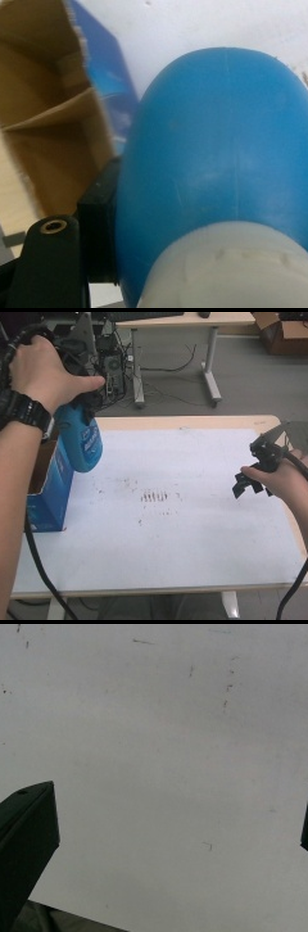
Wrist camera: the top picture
Which is nearer to us in this shot, point column 295, row 55 or point column 253, row 177? Tell me briefly. Answer: Point column 253, row 177, I think.
Pick the farther one: point column 247, row 161 or point column 47, row 200. Answer in a sentence. Answer: Point column 47, row 200 lies farther out.
Compute the depth of point column 106, row 150 in camera coordinates. I need it in millimetres. Tell me briefly. Answer: 424 millimetres from the camera.
closer one? point column 69, row 59 / point column 225, row 213
Answer in a sentence. Answer: Point column 225, row 213 is closer to the camera.
Estimate, in the real 3D scene, the distance from point column 295, row 55 to the blue bottle at column 228, row 159. I need it in millimetres. Tell me briefly. Answer: Best guess: 365 millimetres.
Is it more than 30 millimetres from the camera to the blue bottle at column 228, row 159? Answer: yes
Point column 225, row 213 to point column 47, row 200, how far (millimetres)? Tell me briefly. Answer: 268 millimetres or so.
